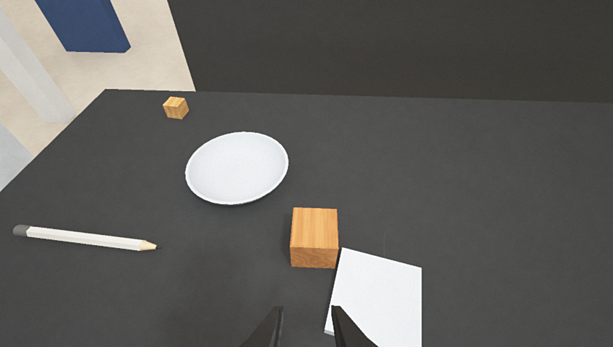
Seen from the camera, the pencil @ (83,238) lies at a depth of 25 cm.
The z-distance from the camera to the bowl @ (236,168) is 32 cm.
In this photo, of the cube @ (314,238) and the point at (440,136), the one closer to the camera is the cube @ (314,238).
The camera sees the tile @ (379,298) at a depth of 22 cm.
The scene depth at the point at (357,212) is 29 cm.
The distance from the camera to the point at (379,41) comes out to 69 cm.
In this photo, of the point at (260,19) and the point at (561,245), the more distant one is the point at (260,19).
